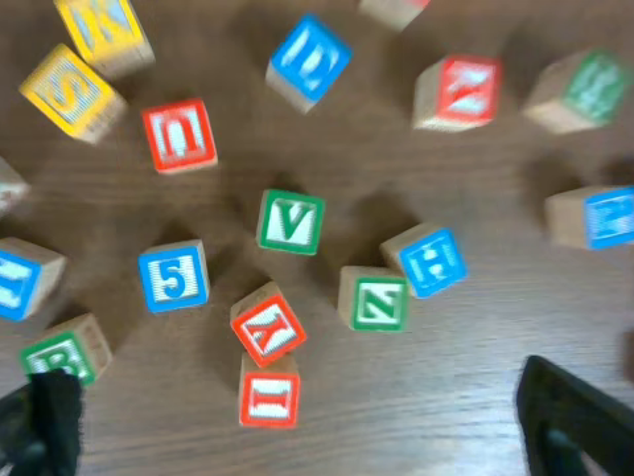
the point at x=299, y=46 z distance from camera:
8.4 inches
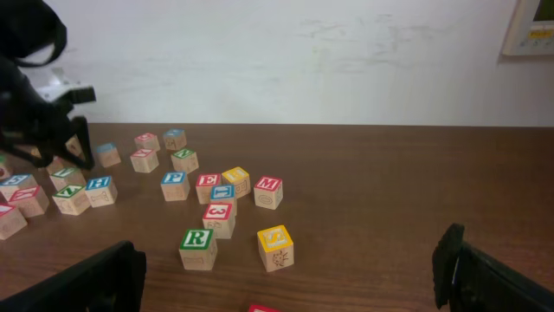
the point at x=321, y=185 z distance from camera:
16.6 inches
